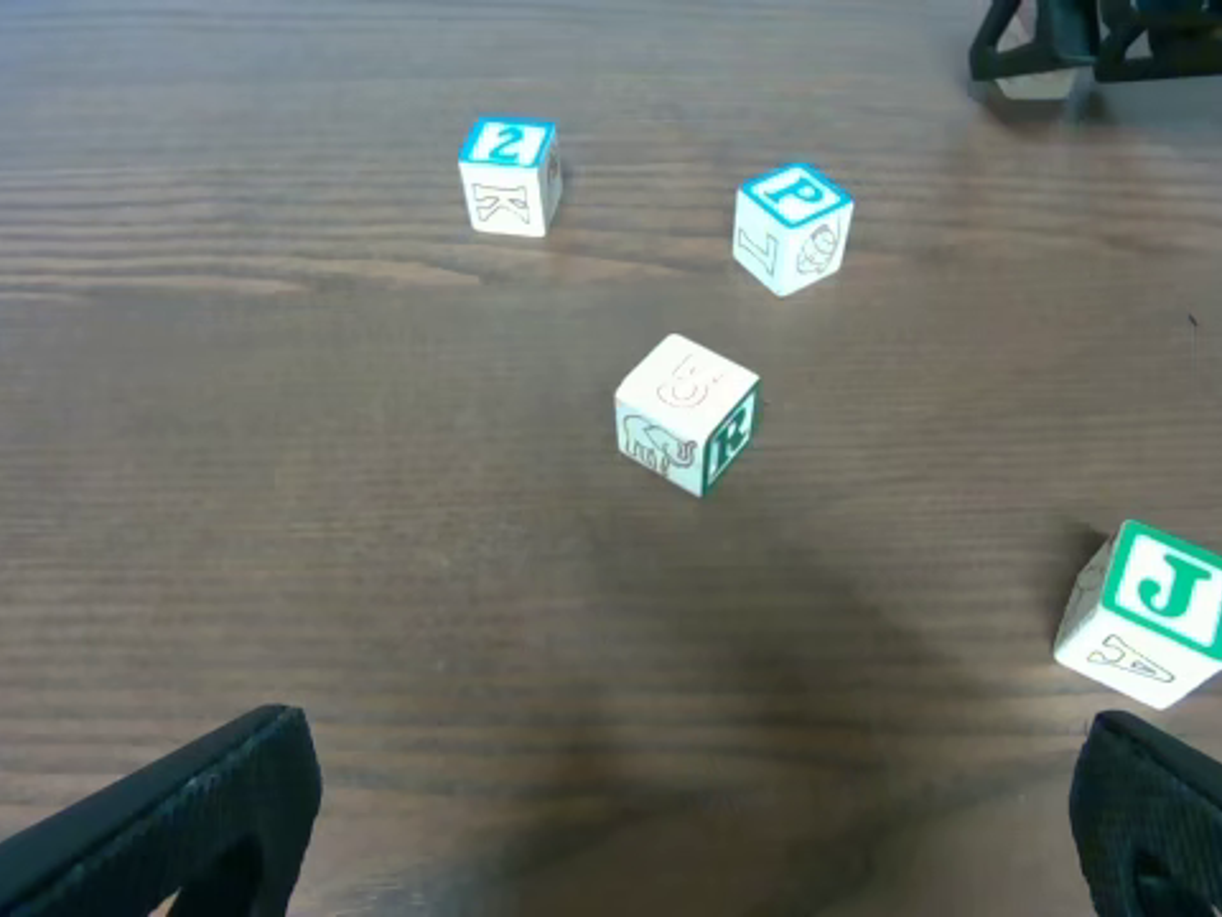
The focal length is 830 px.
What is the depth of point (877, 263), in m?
0.309
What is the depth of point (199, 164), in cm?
33.4
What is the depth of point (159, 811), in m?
0.069
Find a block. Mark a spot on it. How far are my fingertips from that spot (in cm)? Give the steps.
Where the fingertips would meet: at (680, 752), depth: about 9.5 cm
Block: at (1154, 607), depth: about 19.3 cm
Forward = object depth - fingertip depth = 19.3 - 9.5 = 9.8 cm
Right of the fingertips: about 11.1 cm
Down from the fingertips: about 0.1 cm
Total distance = sqrt(forward^2 + right^2 + down^2) = sqrt(9.8^2 + 11.1^2 + 0.1^2) = 14.8 cm
